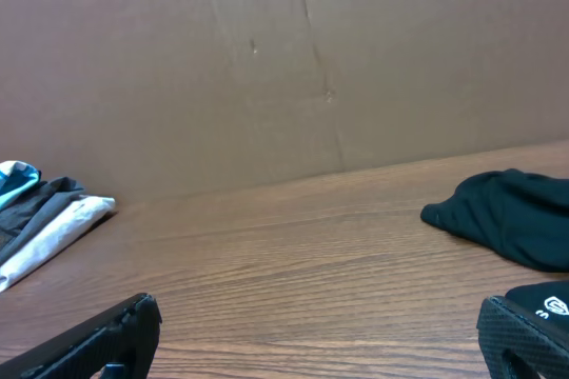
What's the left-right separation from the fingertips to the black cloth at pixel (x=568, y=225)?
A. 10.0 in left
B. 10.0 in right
B. 10.0 in right
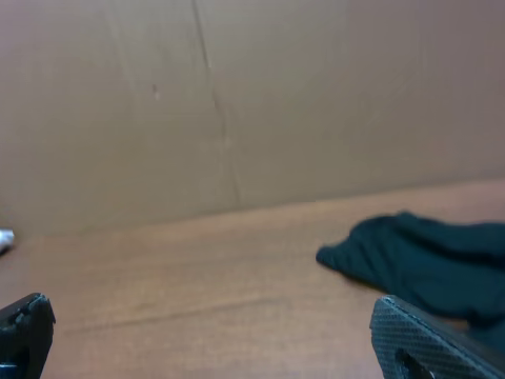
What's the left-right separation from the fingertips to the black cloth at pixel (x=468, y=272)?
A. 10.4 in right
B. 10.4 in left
A. 10.4 in right
